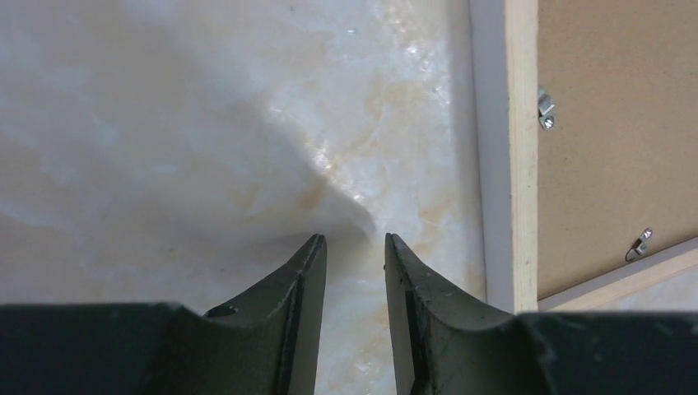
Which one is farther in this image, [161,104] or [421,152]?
[421,152]

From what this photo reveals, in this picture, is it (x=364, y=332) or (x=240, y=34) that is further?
(x=364, y=332)

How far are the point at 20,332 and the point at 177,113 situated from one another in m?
0.105

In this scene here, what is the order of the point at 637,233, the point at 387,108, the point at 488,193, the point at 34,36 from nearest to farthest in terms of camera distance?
the point at 34,36, the point at 387,108, the point at 488,193, the point at 637,233

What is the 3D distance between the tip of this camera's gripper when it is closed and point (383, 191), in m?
0.026

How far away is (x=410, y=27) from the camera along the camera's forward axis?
0.140 meters

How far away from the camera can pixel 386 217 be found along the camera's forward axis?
6.31 inches

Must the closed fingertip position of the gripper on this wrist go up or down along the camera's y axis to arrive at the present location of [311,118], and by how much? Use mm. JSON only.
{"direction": "up", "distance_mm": 50}

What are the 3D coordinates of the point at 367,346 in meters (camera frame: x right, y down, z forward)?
(0.006, 0.074, 0.176)

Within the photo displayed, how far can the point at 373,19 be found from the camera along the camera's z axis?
13.5cm

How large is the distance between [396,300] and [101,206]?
106 mm

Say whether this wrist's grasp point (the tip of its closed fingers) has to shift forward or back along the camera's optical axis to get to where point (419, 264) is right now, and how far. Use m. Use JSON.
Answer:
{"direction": "back", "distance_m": 0.041}

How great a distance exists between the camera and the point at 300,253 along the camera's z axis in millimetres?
119

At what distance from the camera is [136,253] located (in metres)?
0.131

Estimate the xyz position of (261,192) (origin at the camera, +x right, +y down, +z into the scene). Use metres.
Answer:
(-0.037, -0.002, 0.139)

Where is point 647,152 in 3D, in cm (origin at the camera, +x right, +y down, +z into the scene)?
(15.9, -2.4, 19.1)

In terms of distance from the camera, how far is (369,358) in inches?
7.05

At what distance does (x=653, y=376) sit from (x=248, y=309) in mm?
64

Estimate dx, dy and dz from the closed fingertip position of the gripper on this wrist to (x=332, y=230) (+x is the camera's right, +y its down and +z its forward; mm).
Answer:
(-9, -5, 4)

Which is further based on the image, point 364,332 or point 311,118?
point 364,332

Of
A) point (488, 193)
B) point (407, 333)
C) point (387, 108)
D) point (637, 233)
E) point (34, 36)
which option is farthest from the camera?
point (637, 233)

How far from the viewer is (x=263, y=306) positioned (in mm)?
76

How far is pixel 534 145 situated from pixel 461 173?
0.111 feet

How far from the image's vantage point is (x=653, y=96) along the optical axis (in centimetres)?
18.4

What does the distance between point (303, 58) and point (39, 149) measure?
92 millimetres

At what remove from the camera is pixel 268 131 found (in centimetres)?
13.4

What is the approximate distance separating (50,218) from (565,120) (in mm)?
214
